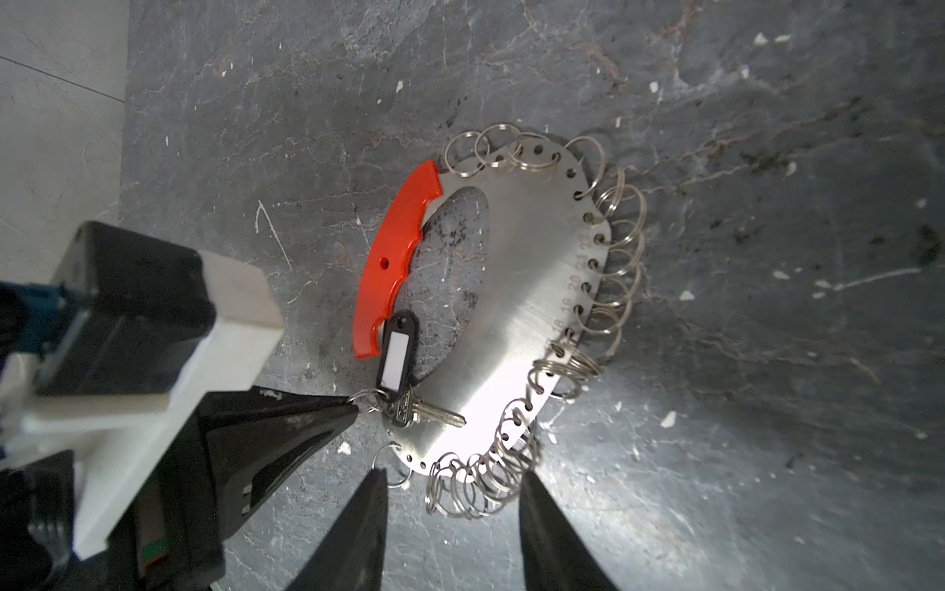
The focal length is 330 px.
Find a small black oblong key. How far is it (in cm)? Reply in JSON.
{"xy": [401, 327], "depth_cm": 19.3}
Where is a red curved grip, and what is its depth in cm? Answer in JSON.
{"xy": [398, 237], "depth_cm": 19.2}
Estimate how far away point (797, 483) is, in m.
0.111
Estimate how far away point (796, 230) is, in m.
0.110
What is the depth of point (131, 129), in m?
0.421
